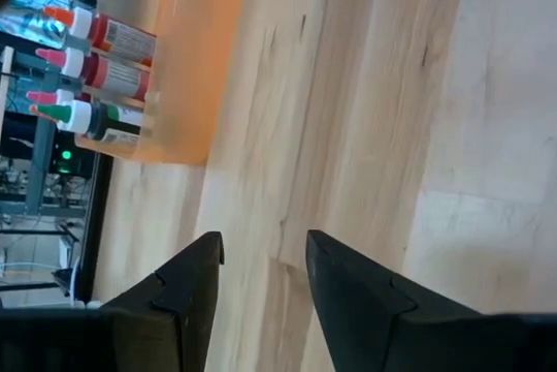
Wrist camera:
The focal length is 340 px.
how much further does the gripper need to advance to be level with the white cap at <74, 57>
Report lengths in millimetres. 250
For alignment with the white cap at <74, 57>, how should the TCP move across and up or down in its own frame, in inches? left by 6.5, up by 2.6
